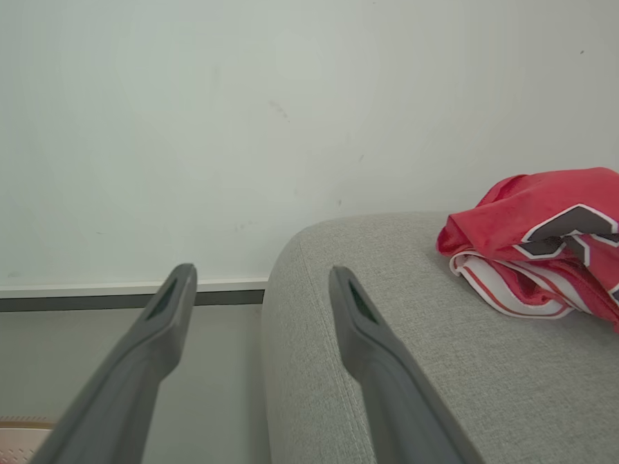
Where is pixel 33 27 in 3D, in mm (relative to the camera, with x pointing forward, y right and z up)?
(456, -408, 307)

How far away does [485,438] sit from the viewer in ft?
0.64

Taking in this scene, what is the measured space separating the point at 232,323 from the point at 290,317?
16.65 inches

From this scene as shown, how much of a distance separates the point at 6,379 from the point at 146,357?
0.72 meters

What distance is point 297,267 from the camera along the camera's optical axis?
1.250 feet

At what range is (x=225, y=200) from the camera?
643mm

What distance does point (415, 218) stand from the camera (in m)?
0.43

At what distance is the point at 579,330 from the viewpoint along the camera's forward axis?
0.26m

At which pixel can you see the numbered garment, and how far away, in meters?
[586,247], 0.231 meters

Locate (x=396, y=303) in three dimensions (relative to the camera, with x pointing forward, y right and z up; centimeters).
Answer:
(29.2, 7.2, -6.0)

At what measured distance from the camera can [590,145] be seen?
2.404 ft

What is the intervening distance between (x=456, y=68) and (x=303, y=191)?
0.33 m

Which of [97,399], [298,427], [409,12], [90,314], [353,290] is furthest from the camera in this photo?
[90,314]

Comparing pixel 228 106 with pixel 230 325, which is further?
pixel 230 325

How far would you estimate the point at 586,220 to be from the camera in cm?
22.5

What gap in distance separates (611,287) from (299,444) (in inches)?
9.17

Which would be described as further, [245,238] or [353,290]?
[245,238]

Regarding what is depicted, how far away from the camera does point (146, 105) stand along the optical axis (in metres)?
0.54
